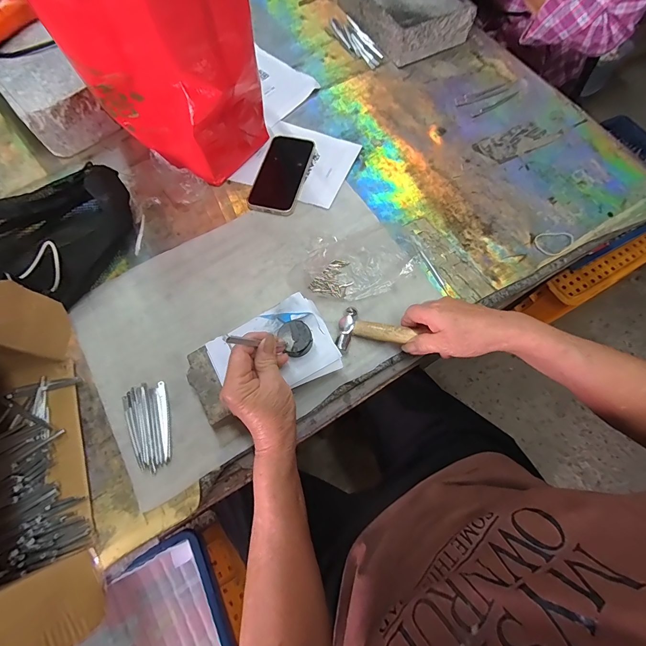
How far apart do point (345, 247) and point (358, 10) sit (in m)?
0.50

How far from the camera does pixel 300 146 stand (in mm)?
547

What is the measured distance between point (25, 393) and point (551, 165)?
0.81 metres

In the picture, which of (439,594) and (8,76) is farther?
(8,76)

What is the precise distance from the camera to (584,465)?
843mm

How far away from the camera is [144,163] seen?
0.53 meters

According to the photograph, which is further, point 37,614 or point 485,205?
point 485,205

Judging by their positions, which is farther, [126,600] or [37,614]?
[126,600]

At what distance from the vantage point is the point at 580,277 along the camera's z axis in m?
0.77

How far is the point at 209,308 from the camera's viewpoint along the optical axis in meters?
0.46

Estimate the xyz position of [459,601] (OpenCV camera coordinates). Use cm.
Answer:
(9.4, 19.1, 23.3)

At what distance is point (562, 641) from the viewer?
0.19 m

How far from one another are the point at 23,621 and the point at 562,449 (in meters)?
1.04

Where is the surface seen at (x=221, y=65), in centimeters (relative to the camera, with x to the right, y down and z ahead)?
(-12.2, -31.0, 40.8)

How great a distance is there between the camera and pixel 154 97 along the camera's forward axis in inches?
16.85

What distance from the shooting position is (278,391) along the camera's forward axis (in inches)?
12.51

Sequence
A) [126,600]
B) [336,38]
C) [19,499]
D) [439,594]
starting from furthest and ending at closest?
[336,38] → [126,600] → [19,499] → [439,594]

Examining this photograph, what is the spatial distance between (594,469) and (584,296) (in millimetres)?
434

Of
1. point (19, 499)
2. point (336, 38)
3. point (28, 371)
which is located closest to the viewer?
point (19, 499)

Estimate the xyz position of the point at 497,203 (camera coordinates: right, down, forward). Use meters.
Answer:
(0.264, -0.180, 0.513)

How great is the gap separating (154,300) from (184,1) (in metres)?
0.33

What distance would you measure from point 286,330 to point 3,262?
17.09 inches

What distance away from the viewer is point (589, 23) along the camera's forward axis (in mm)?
573
